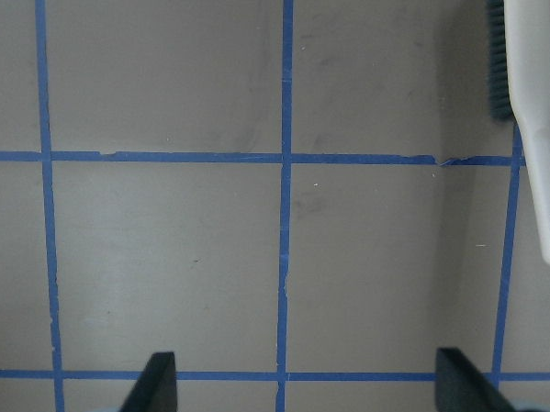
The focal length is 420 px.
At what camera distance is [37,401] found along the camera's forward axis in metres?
0.474

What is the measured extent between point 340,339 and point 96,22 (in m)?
0.412

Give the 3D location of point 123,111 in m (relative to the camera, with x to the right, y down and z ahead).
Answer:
(-0.153, -0.095, 0.427)

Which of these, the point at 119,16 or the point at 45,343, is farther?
the point at 45,343

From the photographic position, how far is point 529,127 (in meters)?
0.378

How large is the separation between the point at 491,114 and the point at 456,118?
0.118ft

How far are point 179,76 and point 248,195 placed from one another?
5.44 inches

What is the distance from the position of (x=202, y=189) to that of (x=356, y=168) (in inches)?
6.35

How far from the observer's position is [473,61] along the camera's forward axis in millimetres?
424

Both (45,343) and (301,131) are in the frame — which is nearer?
(301,131)

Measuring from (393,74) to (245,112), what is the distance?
0.503 ft

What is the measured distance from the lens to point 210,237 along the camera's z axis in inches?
17.65

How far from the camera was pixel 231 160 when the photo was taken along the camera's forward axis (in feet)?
1.432

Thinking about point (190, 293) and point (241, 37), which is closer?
point (241, 37)

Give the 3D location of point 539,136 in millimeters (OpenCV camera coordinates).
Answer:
(235, -62, 376)

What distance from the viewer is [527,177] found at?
44.2 centimetres

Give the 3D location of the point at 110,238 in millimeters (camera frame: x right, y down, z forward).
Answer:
(-173, 34, 447)

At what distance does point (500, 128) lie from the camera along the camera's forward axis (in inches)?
17.11

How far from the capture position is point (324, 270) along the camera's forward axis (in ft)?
1.492

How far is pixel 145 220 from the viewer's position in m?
0.445

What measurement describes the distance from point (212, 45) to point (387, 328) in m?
0.350
